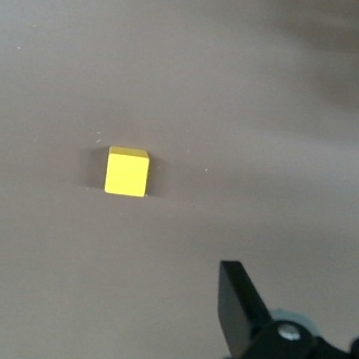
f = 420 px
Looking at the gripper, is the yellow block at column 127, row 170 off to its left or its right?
right
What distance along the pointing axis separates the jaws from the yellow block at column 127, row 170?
around 0.348 m
